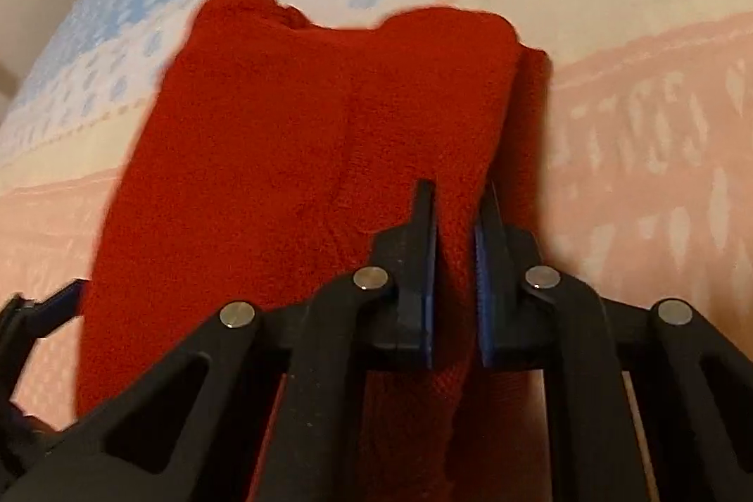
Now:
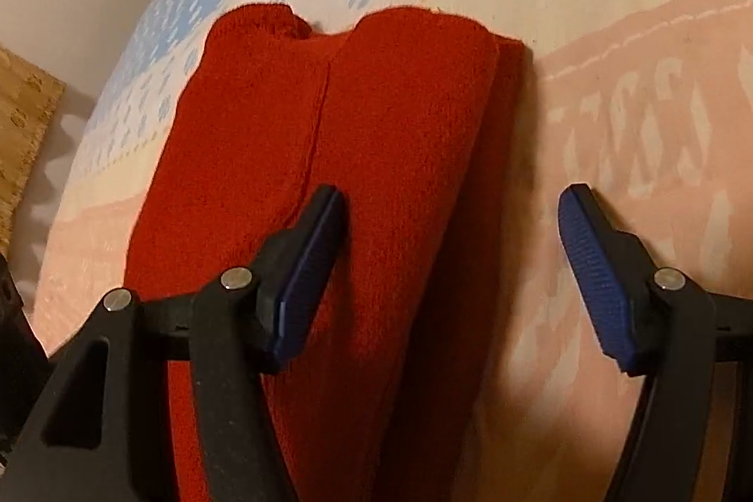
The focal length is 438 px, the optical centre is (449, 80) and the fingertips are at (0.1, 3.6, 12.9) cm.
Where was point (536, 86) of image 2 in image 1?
[559, 89]
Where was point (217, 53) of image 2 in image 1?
[206, 35]
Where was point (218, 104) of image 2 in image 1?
[213, 86]
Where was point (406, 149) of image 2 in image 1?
[462, 140]
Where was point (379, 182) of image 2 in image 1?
[437, 171]
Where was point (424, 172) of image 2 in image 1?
[478, 160]
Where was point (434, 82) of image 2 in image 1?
[484, 79]
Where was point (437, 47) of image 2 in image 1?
[484, 47]
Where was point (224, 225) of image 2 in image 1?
[235, 212]
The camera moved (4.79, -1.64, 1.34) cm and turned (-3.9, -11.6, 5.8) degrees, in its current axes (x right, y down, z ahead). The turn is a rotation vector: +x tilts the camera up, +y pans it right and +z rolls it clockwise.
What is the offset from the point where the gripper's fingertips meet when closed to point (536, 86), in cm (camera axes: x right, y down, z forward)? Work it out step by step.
In image 1: (559, 89)
Lens distortion: small
Corrected for the turn = (559, 89) rotated by (3.9, 11.6, -5.8) degrees = (659, 42)
Disparity in x = 659 - 536 = 123 px
Pixels from centre = 659 - 449 = 210 px
Depth = (focal length * move right - pixels from centre * move ahead) / disparity = (438 * 4.79 - 210 * 1.34) / 123 = (2098.02 - 281.4) / 123 = 1816.62 / 123 = 14.8 cm
Right of the camera = (x - centre x) * depth / focal length = (536 - 449) * 14.8 / 438 = 2.9 cm
Down from the camera = (y - centre y) * depth / focal length = (86 - 80) * 14.8 / 438 = 0.2 cm
Offset = (right, down, depth) - fingertips = (2.9, 0.2, 14.8) - (0.1, 3.6, 12.9) = (2.8, -3.4, 1.9) cm
Between the fingers? no
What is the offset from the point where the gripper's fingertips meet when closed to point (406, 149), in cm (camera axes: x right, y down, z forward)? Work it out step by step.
In image 1: (462, 140)
Lens distortion: small
Corrected for the turn = (462, 140) rotated by (3.9, 11.6, -5.8) degrees = (557, 105)
Disparity in x = 557 - 406 = 151 px
Pixels from centre = 557 - 449 = 108 px
Depth = (focal length * move right - pixels from centre * move ahead) / disparity = (438 * 4.79 - 108 * 1.34) / 151 = (2098.02 - 144.72) / 151 = 1953.3 / 151 = 12.9 cm
Right of the camera = (x - centre x) * depth / focal length = (406 - 449) * 12.9 / 438 = -1.3 cm
Down from the camera = (y - centre y) * depth / focal length = (149 - 80) * 12.9 / 438 = 2.0 cm
Offset = (right, down, depth) - fingertips = (-1.3, 2.0, 12.9) - (0.1, 3.6, 12.9) = (-1.4, -1.6, 0.0) cm
Between the fingers? maybe
